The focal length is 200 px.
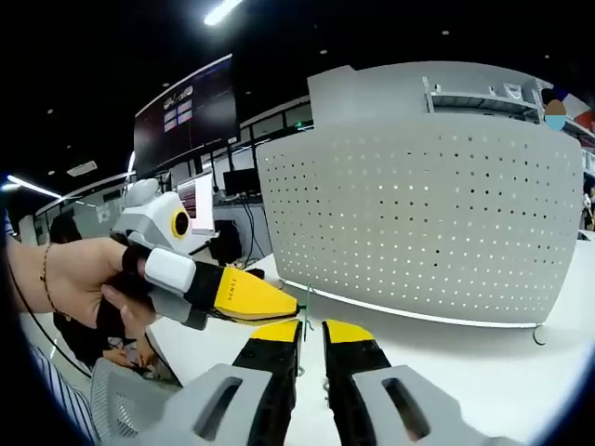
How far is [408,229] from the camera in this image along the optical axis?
297mm

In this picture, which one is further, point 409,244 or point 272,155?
point 272,155

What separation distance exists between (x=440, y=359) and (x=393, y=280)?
0.181 meters

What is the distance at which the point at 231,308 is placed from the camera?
0.095 meters

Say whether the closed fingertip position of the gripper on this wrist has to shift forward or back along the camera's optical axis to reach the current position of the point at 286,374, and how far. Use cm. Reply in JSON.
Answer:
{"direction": "back", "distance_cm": 7.2}

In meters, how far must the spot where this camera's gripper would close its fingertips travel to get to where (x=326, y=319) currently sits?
0.290

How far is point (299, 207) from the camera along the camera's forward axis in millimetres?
423

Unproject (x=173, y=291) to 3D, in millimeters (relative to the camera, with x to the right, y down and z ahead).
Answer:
(-79, 37, 90)

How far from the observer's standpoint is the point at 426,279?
30.0cm

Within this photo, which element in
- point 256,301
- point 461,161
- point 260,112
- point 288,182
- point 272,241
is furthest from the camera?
point 260,112

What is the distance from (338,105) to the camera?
100.39 inches

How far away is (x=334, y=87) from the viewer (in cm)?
247.5

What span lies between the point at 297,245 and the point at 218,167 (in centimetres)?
539.6

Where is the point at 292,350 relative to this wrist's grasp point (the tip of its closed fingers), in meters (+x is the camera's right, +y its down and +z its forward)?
(-0.018, -0.004, -0.057)

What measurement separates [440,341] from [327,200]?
350 mm

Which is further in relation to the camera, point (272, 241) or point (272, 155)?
point (272, 241)

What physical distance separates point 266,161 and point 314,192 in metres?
0.151

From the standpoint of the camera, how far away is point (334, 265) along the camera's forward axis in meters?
0.416

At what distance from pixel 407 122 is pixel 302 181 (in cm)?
23.5

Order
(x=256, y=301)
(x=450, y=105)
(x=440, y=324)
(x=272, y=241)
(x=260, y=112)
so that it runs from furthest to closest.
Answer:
(x=260, y=112) > (x=450, y=105) > (x=272, y=241) > (x=440, y=324) > (x=256, y=301)

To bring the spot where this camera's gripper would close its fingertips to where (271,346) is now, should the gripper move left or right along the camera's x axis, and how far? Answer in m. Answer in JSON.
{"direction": "left", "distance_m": 0.028}

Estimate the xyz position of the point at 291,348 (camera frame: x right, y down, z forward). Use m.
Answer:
(-0.007, 0.051, 0.071)

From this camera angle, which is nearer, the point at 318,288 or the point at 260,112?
the point at 318,288

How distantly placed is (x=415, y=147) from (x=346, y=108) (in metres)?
2.846

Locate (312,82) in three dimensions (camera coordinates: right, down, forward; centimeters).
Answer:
(5.9, -241.8, 259.6)

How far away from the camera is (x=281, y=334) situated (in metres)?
0.084

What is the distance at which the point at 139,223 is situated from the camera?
0.117m
